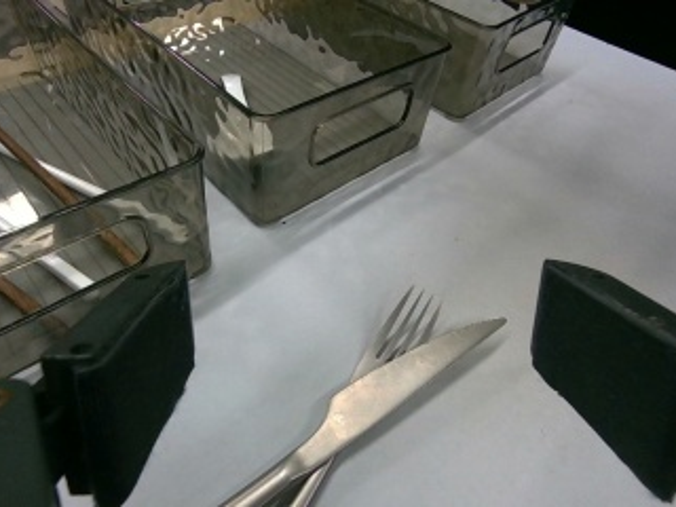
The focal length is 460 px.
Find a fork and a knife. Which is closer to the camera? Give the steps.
Fork: pixel (398, 339), depth ≈ 23.3 cm
Knife: pixel (372, 396), depth ≈ 20.2 cm
Comparison: 20.2 < 23.3
Closer to the camera: knife
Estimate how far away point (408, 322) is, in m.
0.24
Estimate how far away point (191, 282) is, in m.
0.24
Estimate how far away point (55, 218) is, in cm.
16.3
